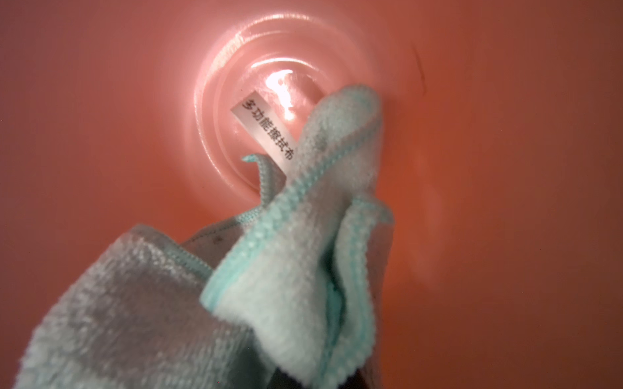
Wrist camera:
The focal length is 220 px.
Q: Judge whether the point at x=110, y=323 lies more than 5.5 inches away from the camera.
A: no
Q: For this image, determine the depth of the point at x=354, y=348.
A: roughly 2.5 inches
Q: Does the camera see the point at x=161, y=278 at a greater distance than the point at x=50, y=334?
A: yes
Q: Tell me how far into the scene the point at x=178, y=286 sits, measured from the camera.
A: roughly 3.0 inches
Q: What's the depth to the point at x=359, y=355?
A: roughly 2.4 inches
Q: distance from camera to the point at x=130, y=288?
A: roughly 2.7 inches
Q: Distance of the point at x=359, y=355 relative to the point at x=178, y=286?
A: roughly 2.4 inches
